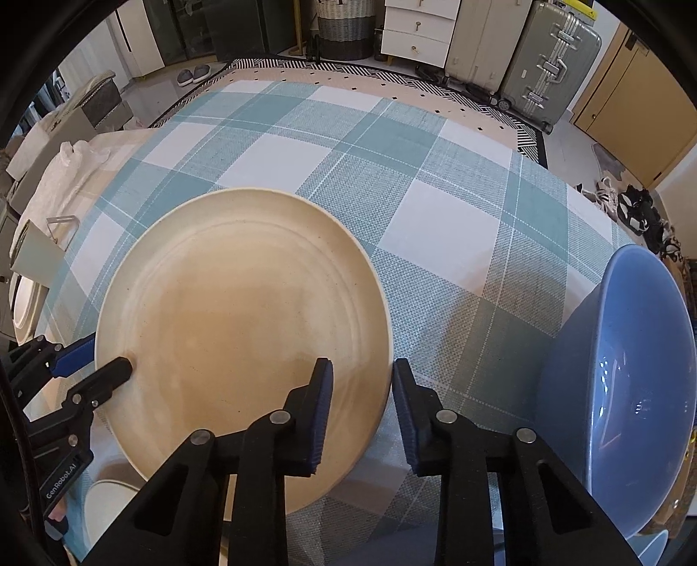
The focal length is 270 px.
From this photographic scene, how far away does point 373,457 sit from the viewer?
0.468ft

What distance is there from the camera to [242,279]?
0.524 ft

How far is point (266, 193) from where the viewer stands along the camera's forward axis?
156 millimetres

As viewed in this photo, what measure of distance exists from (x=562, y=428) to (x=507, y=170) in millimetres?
244

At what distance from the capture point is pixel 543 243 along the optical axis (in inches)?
7.77

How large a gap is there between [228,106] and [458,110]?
4.021ft

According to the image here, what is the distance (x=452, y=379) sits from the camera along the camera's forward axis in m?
0.16

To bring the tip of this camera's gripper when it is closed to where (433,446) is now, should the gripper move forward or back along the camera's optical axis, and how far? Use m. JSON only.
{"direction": "back", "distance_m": 0.065}

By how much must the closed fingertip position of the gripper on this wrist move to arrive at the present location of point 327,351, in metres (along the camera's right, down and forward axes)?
(-0.019, -0.008, 0.016)

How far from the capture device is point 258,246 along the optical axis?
0.16 metres

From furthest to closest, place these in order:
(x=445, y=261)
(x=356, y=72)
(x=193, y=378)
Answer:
(x=356, y=72), (x=445, y=261), (x=193, y=378)

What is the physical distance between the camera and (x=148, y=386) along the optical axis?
0.13 m

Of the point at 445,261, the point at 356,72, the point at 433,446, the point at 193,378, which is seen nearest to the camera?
the point at 433,446

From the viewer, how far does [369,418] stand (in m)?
0.12

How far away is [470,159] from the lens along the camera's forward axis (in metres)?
0.22

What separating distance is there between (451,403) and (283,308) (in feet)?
0.40

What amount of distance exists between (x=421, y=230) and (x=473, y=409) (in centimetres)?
13.2

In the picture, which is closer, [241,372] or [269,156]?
[241,372]

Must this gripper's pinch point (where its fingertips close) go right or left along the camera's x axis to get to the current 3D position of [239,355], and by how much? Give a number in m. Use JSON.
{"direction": "left", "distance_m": 0.074}

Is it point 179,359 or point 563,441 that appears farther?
point 179,359

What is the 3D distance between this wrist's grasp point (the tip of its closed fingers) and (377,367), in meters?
0.009

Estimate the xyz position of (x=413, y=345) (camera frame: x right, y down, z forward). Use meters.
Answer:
(0.034, 0.028, 0.166)

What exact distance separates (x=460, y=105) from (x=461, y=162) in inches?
50.01

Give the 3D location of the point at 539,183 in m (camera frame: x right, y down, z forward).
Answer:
(0.195, -0.128, 0.221)

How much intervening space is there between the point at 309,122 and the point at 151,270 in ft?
0.67

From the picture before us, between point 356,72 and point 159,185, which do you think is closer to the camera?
point 159,185

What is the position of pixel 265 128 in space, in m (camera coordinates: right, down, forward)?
(-0.098, -0.181, 0.224)
